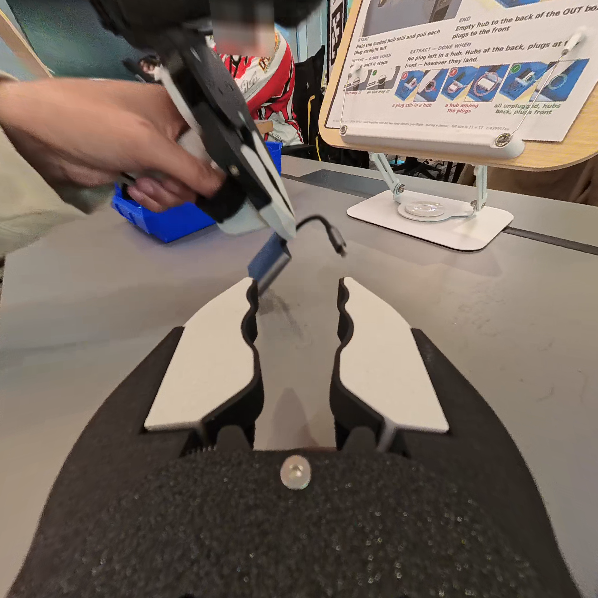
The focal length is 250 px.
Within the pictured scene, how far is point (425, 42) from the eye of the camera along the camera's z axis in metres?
0.29

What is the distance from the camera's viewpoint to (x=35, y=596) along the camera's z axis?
0.04m

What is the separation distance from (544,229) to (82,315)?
62.2 centimetres

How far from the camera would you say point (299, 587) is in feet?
0.12

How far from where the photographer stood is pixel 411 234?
0.38 m

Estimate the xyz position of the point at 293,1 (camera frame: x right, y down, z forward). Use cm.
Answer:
(-0.3, -15.5, 13.1)

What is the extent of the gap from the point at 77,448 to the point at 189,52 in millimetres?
194

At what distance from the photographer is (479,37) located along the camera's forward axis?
0.26 meters

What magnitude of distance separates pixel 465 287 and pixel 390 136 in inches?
7.86

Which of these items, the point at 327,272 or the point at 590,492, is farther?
the point at 327,272

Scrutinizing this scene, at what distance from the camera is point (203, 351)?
0.08m

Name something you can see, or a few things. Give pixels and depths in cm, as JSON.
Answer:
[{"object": "grey table", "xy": [453, 323], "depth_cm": 24.1}, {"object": "grey USB hub", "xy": [270, 262], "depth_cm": 24.1}]

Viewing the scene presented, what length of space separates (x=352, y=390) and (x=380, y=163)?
0.42 m

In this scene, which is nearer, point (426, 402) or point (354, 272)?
point (426, 402)

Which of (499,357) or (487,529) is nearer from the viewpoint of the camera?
(487,529)

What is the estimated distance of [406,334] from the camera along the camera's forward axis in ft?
0.29

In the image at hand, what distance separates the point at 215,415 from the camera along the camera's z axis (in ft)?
0.21

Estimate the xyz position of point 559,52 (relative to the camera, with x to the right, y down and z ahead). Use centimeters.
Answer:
(23.1, -21.8, 22.2)
